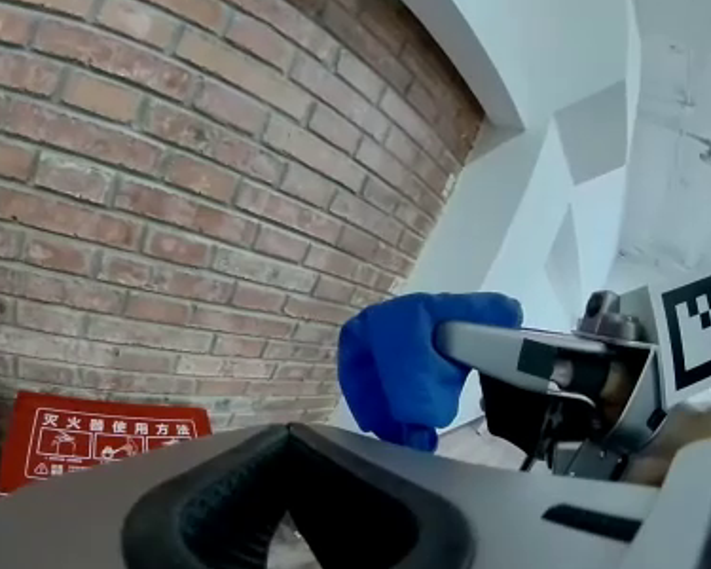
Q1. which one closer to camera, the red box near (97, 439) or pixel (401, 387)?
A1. pixel (401, 387)

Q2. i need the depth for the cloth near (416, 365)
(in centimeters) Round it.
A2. 19

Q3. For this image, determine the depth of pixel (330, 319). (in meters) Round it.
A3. 0.72

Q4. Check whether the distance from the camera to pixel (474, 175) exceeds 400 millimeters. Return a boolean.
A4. true

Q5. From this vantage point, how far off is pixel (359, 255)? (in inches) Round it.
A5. 27

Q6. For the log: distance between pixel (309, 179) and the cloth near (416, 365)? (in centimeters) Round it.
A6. 43

